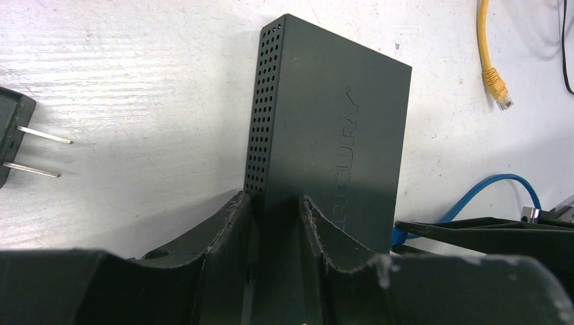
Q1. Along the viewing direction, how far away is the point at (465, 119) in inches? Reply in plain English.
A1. Looking through the camera, the point at (465, 119) is about 11.0 inches away.

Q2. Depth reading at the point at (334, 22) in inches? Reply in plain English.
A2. The range from the camera to the point at (334, 22) is 7.2 inches.

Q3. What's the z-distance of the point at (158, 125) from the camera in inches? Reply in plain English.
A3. The image puts the point at (158, 125) at a depth of 5.3 inches.

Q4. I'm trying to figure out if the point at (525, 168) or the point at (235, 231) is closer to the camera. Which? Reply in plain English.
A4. For the point at (525, 168) versus the point at (235, 231), closer to the camera is the point at (235, 231).

